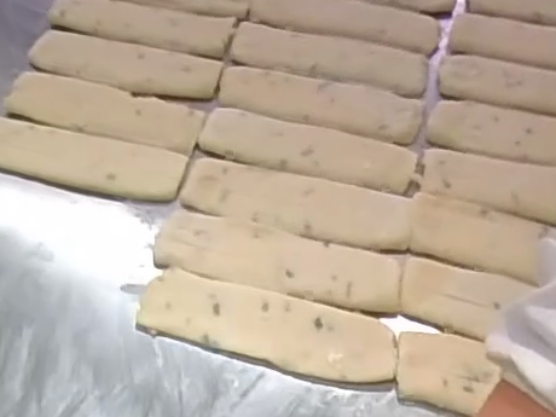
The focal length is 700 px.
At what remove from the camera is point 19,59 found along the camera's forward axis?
2.310 feet

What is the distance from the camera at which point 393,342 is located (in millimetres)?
520

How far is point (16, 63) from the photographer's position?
70.2cm

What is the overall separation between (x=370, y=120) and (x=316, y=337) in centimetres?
21.6

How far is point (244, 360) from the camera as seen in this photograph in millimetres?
516

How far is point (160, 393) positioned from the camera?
0.505 metres

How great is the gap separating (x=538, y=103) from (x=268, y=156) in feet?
0.830

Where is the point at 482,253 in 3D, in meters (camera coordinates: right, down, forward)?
(0.163, 0.036, 0.570)

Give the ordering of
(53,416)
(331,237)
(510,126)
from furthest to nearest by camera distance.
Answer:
(510,126) > (331,237) > (53,416)

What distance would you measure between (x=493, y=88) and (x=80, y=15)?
0.410 m

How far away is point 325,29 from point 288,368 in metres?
0.350

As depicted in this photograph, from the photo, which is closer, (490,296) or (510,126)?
(490,296)

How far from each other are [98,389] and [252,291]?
13.6 centimetres

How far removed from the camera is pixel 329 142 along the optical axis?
2.021 ft

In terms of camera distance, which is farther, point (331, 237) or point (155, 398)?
point (331, 237)

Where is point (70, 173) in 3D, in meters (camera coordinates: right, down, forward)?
(-0.179, -0.030, 0.597)

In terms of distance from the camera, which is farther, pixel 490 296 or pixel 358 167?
pixel 358 167

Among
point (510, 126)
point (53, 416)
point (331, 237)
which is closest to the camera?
point (53, 416)

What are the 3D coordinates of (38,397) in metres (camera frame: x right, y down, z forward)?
(-0.177, 0.139, 0.506)

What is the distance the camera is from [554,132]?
63.6 centimetres

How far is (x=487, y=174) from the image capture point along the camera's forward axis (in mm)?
606

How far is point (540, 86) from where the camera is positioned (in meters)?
0.663

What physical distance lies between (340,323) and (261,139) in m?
0.188
